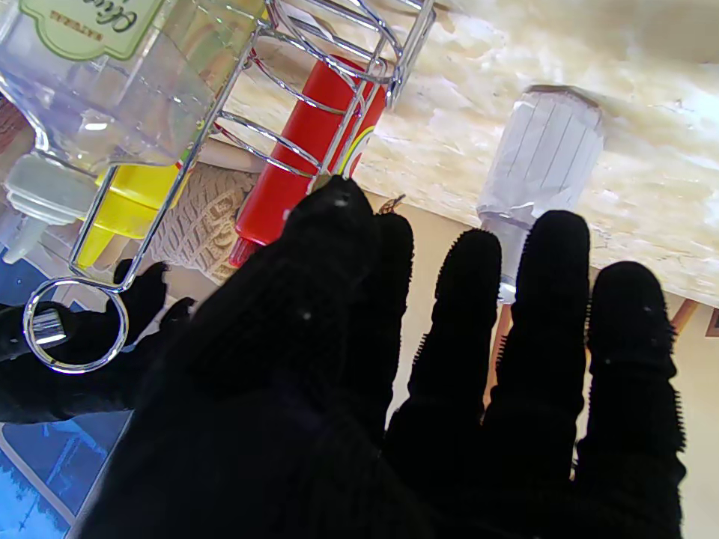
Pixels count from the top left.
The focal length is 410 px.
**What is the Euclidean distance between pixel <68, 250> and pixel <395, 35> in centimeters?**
71.1 centimetres.

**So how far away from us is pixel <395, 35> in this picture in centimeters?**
18.8 centimetres.

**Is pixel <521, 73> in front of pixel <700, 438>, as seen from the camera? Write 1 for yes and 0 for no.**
1

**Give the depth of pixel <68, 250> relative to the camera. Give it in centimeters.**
70.6 centimetres.

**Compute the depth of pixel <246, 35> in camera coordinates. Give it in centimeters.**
15.9 centimetres.

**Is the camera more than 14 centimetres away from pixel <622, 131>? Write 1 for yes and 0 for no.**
1

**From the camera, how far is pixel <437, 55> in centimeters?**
18.9 centimetres.

